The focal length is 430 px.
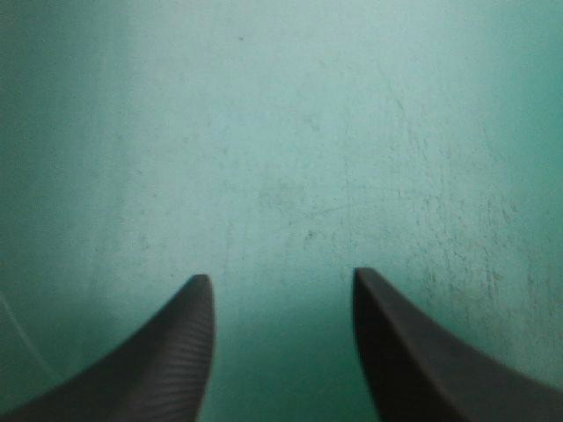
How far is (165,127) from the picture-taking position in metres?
0.262

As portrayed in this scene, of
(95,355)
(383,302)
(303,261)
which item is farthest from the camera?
(303,261)

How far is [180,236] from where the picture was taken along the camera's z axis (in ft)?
0.816

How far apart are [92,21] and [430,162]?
25.5 cm

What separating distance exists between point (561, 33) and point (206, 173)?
1.342ft

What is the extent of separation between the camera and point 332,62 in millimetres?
325

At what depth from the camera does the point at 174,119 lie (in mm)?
266

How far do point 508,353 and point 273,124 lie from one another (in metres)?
0.240

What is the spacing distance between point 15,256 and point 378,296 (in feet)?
0.599

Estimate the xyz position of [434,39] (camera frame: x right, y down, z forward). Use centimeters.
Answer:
(13.4, -12.9, 37.7)

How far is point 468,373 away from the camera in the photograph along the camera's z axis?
6.9cm

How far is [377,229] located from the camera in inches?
12.14

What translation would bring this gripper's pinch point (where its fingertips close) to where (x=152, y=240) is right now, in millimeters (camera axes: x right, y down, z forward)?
(-71, -3, 120)

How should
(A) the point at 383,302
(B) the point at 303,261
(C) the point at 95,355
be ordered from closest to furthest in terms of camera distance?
(A) the point at 383,302 < (C) the point at 95,355 < (B) the point at 303,261

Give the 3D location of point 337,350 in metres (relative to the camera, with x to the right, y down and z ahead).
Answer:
(0.037, 0.100, 0.270)

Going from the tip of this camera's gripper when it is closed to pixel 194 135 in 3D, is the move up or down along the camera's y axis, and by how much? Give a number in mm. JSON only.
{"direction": "up", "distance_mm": 65}

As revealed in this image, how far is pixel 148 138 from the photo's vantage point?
0.255 m

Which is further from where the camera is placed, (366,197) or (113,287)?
(366,197)

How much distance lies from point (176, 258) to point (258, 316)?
0.195 feet

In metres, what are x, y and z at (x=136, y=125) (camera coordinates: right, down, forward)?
(-0.082, -0.037, 0.254)

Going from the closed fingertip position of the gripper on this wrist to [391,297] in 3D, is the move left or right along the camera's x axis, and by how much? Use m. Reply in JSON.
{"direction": "right", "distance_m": 0.024}

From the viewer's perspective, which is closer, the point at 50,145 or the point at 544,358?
the point at 50,145

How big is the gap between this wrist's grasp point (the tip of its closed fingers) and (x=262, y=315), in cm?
14.5

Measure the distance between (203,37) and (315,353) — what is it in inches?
8.40

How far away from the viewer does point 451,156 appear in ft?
1.145

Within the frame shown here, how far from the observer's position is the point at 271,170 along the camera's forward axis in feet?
0.939
